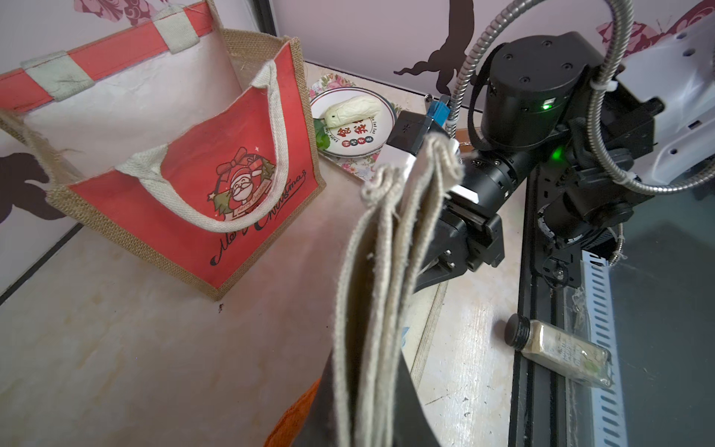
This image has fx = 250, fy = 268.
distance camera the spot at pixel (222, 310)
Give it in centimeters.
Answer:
36.5 centimeters.
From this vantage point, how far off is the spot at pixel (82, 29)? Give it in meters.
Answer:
0.400 meters.
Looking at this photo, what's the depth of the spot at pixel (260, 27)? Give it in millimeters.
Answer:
717 millimeters.
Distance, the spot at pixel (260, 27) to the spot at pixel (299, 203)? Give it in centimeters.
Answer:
58.2 centimeters.
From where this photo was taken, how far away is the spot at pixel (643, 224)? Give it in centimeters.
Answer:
45.4 centimeters.
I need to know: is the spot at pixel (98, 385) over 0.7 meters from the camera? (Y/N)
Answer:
N.
